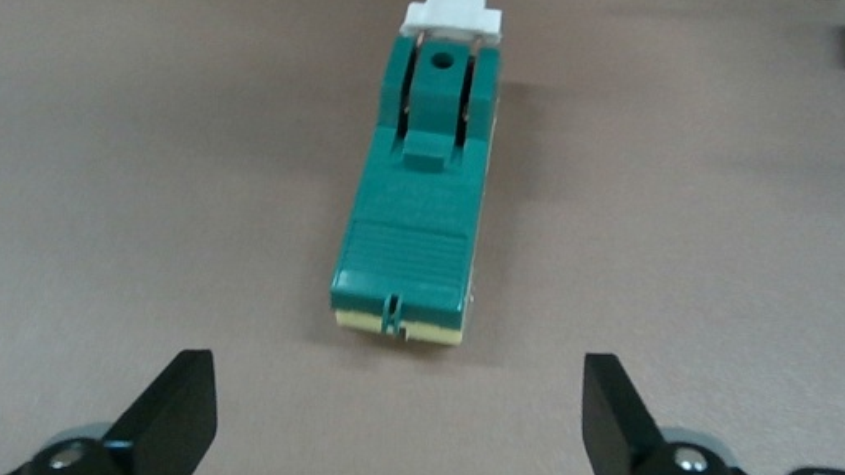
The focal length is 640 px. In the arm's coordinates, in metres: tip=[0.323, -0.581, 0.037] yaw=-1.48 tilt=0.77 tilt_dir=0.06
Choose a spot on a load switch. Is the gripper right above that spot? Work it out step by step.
Load switch: pixel (420, 190)
Spot straight below the gripper: (404, 441)
Gap right in the picture ≈ 0.004 m
Gap up in the picture ≈ 0.074 m
Picture right, in the arm's axes = (cos(yaw), sin(yaw)) = (cos(-1.48), sin(-1.48)) = (0.091, -0.996)
Picture up, in the arm's axes = (-sin(yaw), cos(yaw)) = (0.996, 0.091)
Move = gap right * picture right + gap up * picture up = 0.004 * (0.091, -0.996) + 0.074 * (0.996, 0.091) = (0.074, 0.003) m
Goal = tip + move = (0.323, -0.581) + (0.074, 0.003) = (0.397, -0.578) m
Length of the move = sqrt(0.074^2 + 0.003^2) = 0.074 m
Lined up (within 0.02 m)? 0.074 >= 0.02, so no
